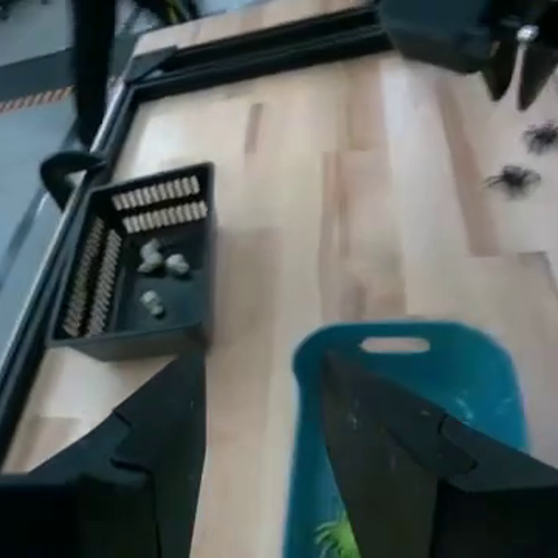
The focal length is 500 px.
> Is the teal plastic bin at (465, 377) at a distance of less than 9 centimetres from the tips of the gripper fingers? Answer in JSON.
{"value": false}
